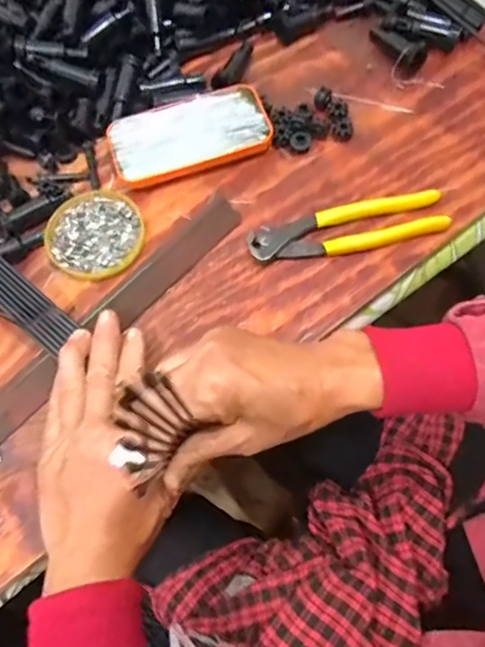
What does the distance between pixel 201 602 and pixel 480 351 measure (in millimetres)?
360

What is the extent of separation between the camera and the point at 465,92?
1.630 feet

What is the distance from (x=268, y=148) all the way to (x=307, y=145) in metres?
0.037

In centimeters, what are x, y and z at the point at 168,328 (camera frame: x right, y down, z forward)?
(-5.9, 0.4, 41.1)

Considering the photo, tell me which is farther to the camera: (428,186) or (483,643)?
(428,186)

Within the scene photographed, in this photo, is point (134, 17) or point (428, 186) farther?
point (134, 17)

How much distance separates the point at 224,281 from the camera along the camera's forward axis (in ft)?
1.396

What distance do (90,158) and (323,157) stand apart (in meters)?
0.221

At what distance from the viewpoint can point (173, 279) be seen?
0.427 metres

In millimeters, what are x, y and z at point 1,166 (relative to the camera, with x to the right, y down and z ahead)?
(-233, -152, 494)

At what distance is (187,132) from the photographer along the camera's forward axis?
0.473 meters

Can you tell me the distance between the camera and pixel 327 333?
16.02 inches

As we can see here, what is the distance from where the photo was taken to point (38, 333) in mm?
390

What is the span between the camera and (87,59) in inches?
19.66

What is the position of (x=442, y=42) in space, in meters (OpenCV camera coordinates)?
(0.200, -0.282, 0.513)

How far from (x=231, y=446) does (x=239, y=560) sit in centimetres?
25.9

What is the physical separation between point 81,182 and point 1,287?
137 mm

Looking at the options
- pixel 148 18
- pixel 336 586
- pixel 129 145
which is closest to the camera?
pixel 336 586

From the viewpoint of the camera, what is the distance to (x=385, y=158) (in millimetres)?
472

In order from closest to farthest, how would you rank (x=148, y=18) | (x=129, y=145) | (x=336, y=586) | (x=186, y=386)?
(x=186, y=386), (x=336, y=586), (x=129, y=145), (x=148, y=18)

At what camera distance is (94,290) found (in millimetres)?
427

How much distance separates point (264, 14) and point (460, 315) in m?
0.381

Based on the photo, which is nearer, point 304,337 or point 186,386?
point 186,386
